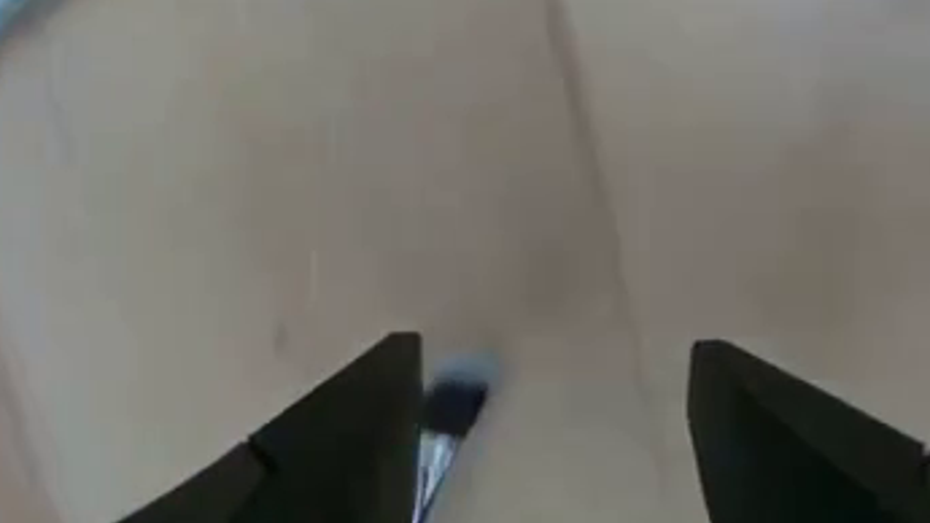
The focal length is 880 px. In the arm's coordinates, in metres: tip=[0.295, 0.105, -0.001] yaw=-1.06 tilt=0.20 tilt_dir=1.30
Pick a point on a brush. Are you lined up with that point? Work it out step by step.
Brush: at (462, 381)
Spot straight below the gripper: (566, 343)
Offset right in the image ~ -0.015 m
Offset up in the image ~ -0.006 m
Image right, in the arm's axes = (cos(yaw), sin(yaw)) = (cos(-1.06), sin(-1.06)) = (0.489, -0.872)
Image up, in the arm's axes = (-sin(yaw), cos(yaw)) = (0.872, 0.489)
Move = offset right * image right + offset up * image up = -0.015 * (0.489, -0.872) + (-0.006) * (0.872, 0.489) = (-0.013, 0.010) m
New position = tip + move = (0.295, 0.105) + (-0.013, 0.010) = (0.282, 0.115) m
Length of the move = sqrt((-0.013)**2 + 0.010**2) = 0.016 m
Lined up (within 0.02 m)? 0.016 < 0.02, so yes
